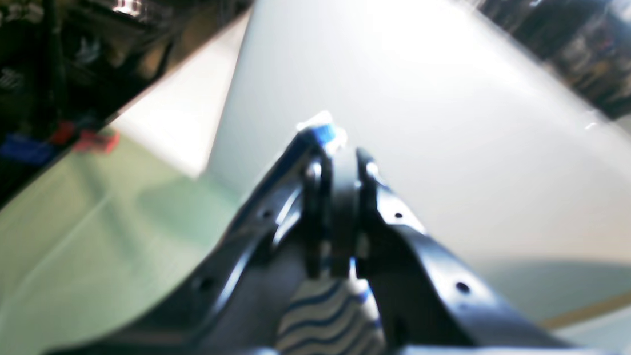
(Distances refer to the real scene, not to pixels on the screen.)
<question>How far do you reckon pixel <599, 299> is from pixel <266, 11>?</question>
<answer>725mm</answer>
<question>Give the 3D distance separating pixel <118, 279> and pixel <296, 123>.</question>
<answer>355mm</answer>
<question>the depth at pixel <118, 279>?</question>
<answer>474mm</answer>
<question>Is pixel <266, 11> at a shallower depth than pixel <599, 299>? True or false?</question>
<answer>true</answer>
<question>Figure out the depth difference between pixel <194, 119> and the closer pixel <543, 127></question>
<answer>312mm</answer>
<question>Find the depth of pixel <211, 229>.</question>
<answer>578mm</answer>
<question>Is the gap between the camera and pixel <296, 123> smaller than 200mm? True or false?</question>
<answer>false</answer>
